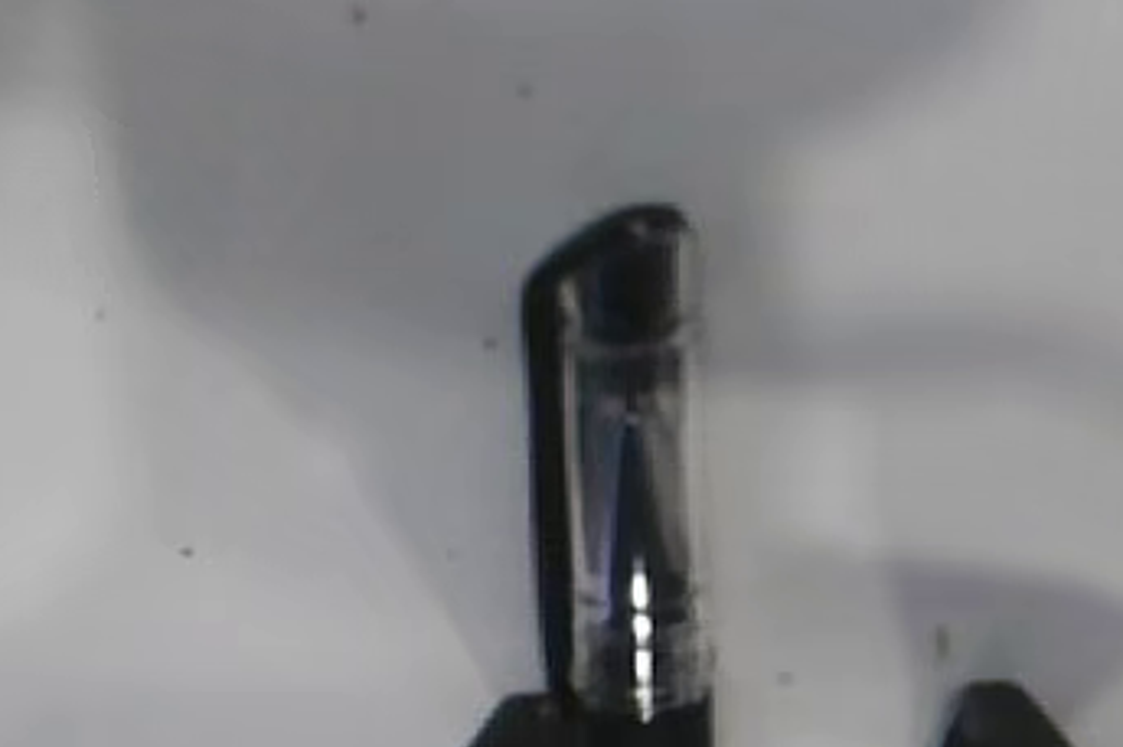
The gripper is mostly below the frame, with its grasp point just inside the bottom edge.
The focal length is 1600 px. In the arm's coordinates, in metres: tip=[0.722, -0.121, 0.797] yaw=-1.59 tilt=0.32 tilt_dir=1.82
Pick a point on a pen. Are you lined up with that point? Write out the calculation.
Pen: pixel (628, 663)
Spot straight below the gripper: (751, 735)
Gap right in the picture ≈ -0.006 m
Gap up in the picture ≈ 0.012 m
Picture right, in the arm's axes = (cos(yaw), sin(yaw)) = (cos(-1.59), sin(-1.59)) = (-0.019, -1.000)
Picture up, in the arm's axes = (-sin(yaw), cos(yaw)) = (1.000, -0.019)
Move = gap right × picture right + gap up × picture up = -0.006 × (-0.019, -1.000) + 0.012 × (1.000, -0.019) = (0.012, 0.006) m
Goal = tip + move = (0.722, -0.121) + (0.012, 0.006) = (0.734, -0.115) m
Length of the move = √(0.012² + 0.006²) = 0.013 m
Lined up (within 0.02 m)? 0.013 < 0.02, so yes
